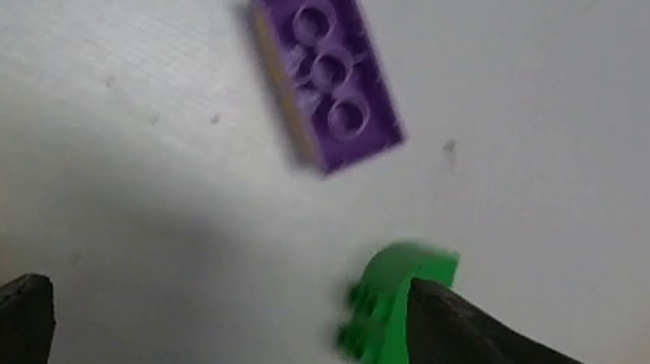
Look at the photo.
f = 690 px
To keep away from the purple lego @ <312, 34>, should the gripper head left or head right? Answer in JSON.

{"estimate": "left"}

The gripper should back off from the green lego @ <372, 336>; which way should it move sideways? Answer in JSON.

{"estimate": "left"}

To land on the purple lego @ <312, 34>, should the green lego @ <372, 336> move up or down on screen? Answer in JSON.

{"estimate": "up"}

